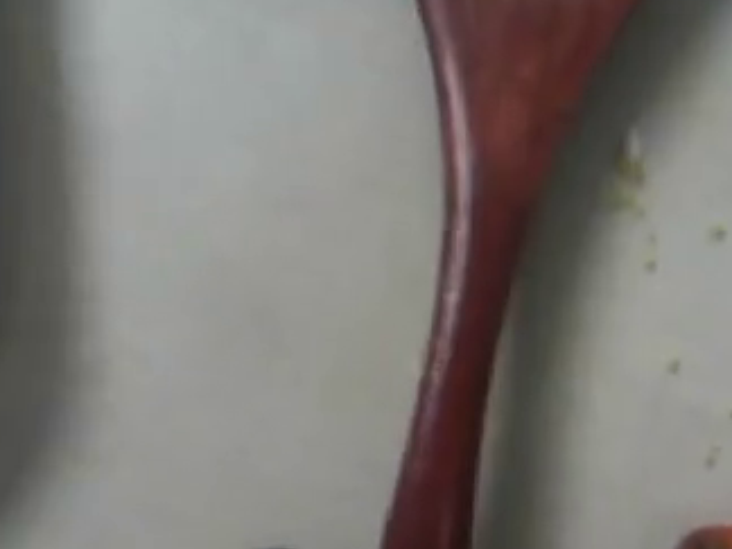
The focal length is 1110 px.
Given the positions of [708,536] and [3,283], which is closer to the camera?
[708,536]

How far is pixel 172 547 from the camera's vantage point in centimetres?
13.0

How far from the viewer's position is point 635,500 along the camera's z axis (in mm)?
125

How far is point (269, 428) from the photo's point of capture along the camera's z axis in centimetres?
13.1

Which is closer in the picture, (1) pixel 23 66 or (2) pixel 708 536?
(2) pixel 708 536

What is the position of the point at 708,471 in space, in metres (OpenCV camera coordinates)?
(0.039, 0.023, 0.124)

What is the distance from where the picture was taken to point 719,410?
0.125m

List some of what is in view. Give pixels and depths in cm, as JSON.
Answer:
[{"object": "wooden spoon", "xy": [480, 218], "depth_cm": 11.4}]

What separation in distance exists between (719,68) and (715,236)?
0.021 meters

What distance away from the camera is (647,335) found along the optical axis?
0.127 metres

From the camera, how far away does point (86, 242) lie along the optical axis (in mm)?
137

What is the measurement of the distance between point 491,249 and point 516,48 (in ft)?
0.068

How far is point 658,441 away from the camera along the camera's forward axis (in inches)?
4.93

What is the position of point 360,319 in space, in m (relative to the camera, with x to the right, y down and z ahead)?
(-0.001, 0.005, 0.131)

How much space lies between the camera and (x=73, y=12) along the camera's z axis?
14.1cm

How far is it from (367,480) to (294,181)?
0.119 feet
